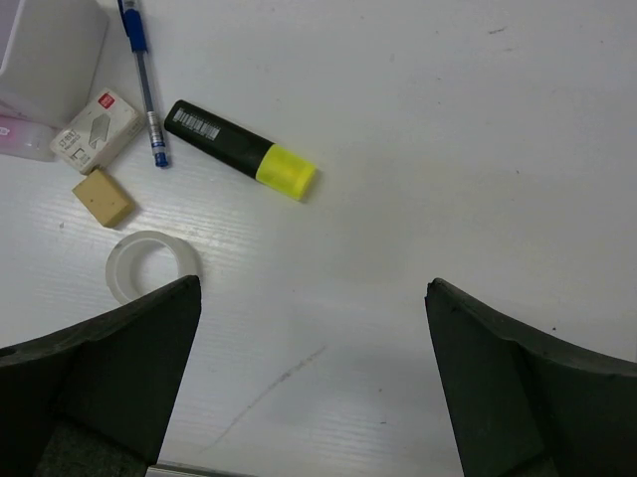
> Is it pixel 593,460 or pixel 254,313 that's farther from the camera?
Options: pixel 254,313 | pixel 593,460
pixel 254,313
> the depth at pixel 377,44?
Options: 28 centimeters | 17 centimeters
28 centimeters
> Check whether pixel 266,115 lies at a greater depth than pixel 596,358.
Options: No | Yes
Yes
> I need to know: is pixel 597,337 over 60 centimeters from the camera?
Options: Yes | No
No
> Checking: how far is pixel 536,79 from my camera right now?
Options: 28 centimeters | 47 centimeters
28 centimeters
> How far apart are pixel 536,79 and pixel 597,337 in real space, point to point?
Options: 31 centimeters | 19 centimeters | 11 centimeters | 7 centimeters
19 centimeters
